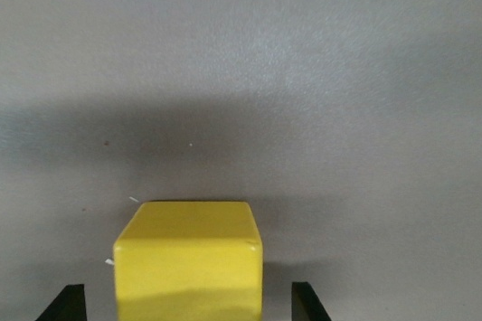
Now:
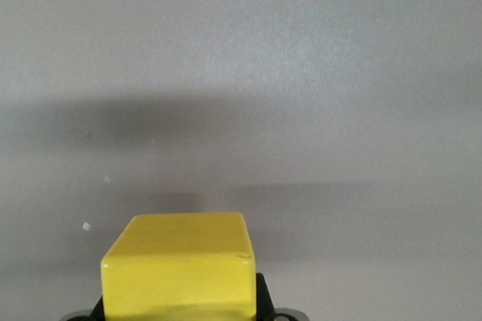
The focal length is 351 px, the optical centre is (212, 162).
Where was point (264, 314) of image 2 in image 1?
on the gripper
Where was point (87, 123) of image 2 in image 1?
[102, 128]
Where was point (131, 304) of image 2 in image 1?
moved
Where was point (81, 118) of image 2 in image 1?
[95, 121]
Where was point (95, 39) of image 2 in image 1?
[107, 18]
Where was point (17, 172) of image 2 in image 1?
[17, 195]
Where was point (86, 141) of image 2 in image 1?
[102, 151]
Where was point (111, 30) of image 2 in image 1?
[128, 5]
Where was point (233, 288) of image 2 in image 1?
moved
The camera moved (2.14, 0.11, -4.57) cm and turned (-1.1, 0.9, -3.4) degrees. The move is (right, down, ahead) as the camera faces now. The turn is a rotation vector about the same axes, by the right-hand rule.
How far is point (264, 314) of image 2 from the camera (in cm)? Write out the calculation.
Same point in image 1: it moves with the camera, so can't triangulate
Depth by eye ≈ 12.1 cm
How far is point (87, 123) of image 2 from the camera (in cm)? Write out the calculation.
Same point in image 1: (102, 128)
Lens distortion: small
With the camera's turn undone = (102, 128) rotated by (1.1, -0.9, 3.4) degrees = (98, 114)
Shift in x = 98 - 87 = 11 px
Pixels from centre = 98 - 212 = -114 px
Depth = (focal length × move right - pixels from centre × move ahead) / shift = (351 × 2.14 - (-114) × (-4.57)) / 11 = (751.14 - 520.98) / 11 = 230.16 / 11 = 20.9 cm
